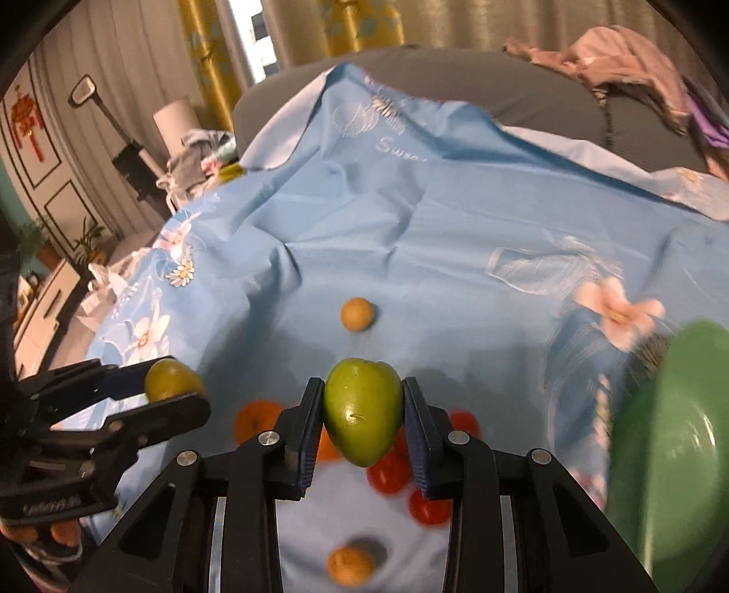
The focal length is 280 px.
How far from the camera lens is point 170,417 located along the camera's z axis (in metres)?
0.096

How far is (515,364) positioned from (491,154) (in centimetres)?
35.6

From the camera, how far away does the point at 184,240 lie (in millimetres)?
347

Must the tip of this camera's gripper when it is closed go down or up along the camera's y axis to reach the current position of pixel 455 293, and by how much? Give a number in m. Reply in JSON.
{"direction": "up", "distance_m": 0.053}

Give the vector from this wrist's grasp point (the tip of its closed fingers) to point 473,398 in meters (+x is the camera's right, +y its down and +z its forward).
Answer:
(0.074, 0.021, 0.045)

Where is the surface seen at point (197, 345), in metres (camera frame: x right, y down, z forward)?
(-0.166, 0.033, 0.244)

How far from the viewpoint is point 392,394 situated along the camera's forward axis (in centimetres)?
10.3

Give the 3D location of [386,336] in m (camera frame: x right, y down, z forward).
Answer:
(0.018, 0.018, 0.218)

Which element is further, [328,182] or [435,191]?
[328,182]

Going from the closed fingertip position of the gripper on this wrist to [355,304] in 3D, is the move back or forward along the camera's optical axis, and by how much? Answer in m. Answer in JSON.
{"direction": "forward", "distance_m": 0.089}

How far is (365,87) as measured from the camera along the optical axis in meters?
0.359

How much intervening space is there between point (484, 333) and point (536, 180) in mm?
299

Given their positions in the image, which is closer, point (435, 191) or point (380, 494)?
point (380, 494)

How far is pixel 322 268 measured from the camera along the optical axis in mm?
262

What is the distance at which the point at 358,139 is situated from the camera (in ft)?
1.338

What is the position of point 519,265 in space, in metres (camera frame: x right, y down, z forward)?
(0.126, -0.039, 0.200)

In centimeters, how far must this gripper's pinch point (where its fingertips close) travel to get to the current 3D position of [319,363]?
9.2

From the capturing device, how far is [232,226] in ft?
1.147

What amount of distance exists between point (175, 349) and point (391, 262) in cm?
23.6

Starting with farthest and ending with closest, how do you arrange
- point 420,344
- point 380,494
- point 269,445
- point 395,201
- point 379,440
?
1. point 395,201
2. point 420,344
3. point 380,494
4. point 379,440
5. point 269,445

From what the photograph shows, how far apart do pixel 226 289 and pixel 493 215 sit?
29.5 cm

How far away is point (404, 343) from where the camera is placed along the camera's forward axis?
21.1 centimetres

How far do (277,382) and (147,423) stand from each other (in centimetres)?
12.7

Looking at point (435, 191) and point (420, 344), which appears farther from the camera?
point (435, 191)

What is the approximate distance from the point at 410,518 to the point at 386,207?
0.896 feet

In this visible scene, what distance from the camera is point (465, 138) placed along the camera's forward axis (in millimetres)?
353

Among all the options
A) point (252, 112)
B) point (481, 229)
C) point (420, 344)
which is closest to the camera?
point (420, 344)
